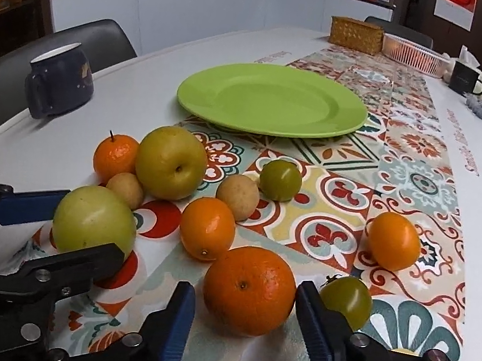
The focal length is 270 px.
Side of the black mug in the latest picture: left.
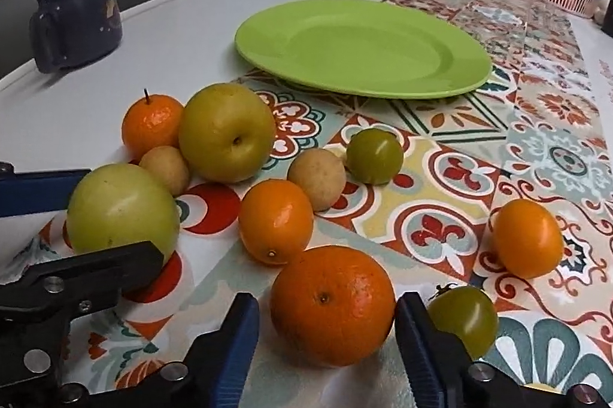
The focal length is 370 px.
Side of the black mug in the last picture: left.
